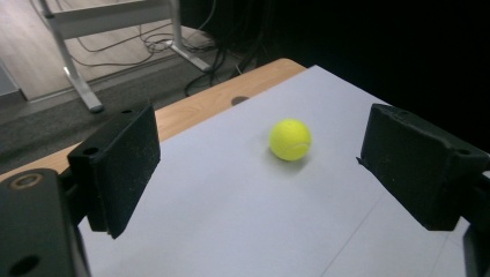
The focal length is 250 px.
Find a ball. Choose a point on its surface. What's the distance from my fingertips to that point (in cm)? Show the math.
Where the fingertips would meet: pixel (255, 127), depth ~ 10.8 cm
Ball: pixel (290, 139), depth ~ 37.4 cm
Ahead = object depth - fingertip depth = 37.4 - 10.8 = 26.6 cm
Right of the fingertips ~ 6.4 cm
Down from the fingertips ~ 0.6 cm
Total distance = sqrt(ahead**2 + right**2 + down**2) = sqrt(26.6**2 + 6.4**2 + 0.6**2) = 27.4 cm
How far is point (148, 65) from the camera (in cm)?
184.6
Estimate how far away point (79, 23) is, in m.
1.425
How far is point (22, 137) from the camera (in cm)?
123.9
